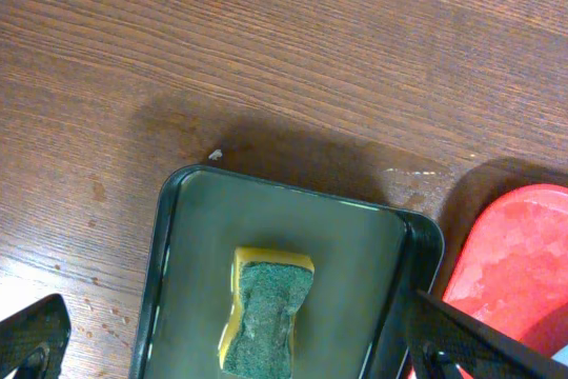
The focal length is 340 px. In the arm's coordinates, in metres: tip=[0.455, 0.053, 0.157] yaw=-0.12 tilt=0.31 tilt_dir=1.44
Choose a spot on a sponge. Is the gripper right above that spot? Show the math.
Sponge: at (271, 280)
Going straight down, the gripper lands at: (236, 202)
Offset right in the image ≈ 0.025 m
Offset up in the image ≈ -0.047 m
Image right, in the arm's axes = (cos(yaw), sin(yaw)) = (cos(-0.12), sin(-0.12)) = (0.993, -0.120)
Image up, in the arm's axes = (-sin(yaw), cos(yaw)) = (0.120, 0.993)
Move = offset right × image right + offset up × image up = 0.025 × (0.993, -0.120) + (-0.047) × (0.120, 0.993) = (0.019, -0.050) m
New position = tip + move = (0.455, 0.053) + (0.019, -0.050) = (0.474, 0.003) m
Distance to move = √(0.019² + (-0.050)²) = 0.053 m
Lined up (within 0.02 m)? 0.053 ≥ 0.02, so no
